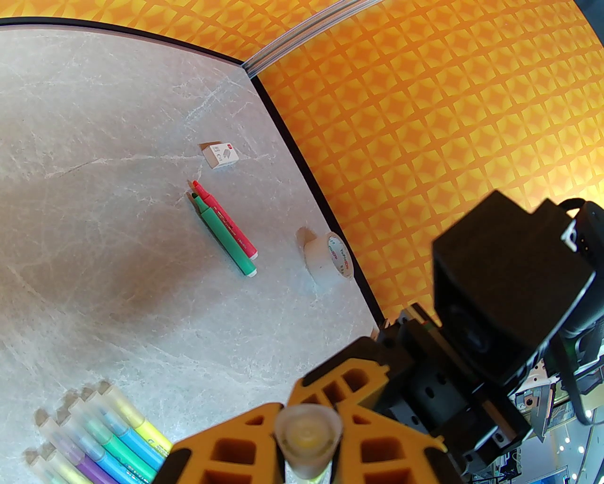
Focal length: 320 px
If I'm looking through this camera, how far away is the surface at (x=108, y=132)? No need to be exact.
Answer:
27 cm
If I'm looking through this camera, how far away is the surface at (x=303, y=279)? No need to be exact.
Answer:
50 cm
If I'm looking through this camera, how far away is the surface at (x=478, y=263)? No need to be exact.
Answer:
7 cm
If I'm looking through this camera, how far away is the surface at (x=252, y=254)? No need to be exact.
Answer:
39 cm
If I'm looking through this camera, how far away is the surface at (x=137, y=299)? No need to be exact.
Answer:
25 cm
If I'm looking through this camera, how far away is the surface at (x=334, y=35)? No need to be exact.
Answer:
61 cm
